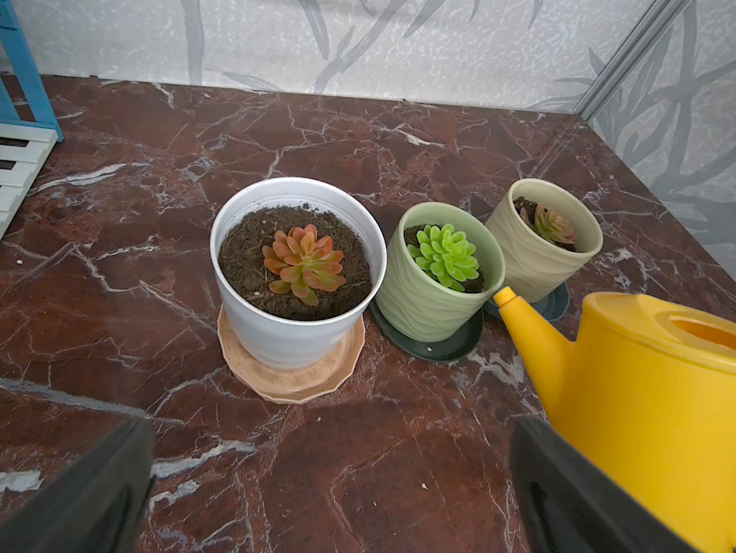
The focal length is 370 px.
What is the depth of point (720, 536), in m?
0.202
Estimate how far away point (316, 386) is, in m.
0.330
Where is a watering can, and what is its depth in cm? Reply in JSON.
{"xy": [667, 393], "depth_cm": 19.7}
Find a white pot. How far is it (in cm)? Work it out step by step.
Location: (284, 343)
Opposite edges: (221, 209), (356, 321)
Span in the image = sqrt((356 - 221)**2 + (321 - 209)**2) = 175 px
Physical span ~ 12.8 cm
Depth = focal length * physical span / span in the image = 370 * 12.8 / 175 = 27.1 cm
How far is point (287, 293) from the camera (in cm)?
27.2
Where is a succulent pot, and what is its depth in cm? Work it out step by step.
Location: (427, 310)
Opposite edges: (386, 318), (480, 221)
Span in the image = sqrt((480 - 386)**2 + (318 - 221)**2) = 135 px
Physical span ~ 12.9 cm
Depth = focal length * physical span / span in the image = 370 * 12.9 / 135 = 35.4 cm
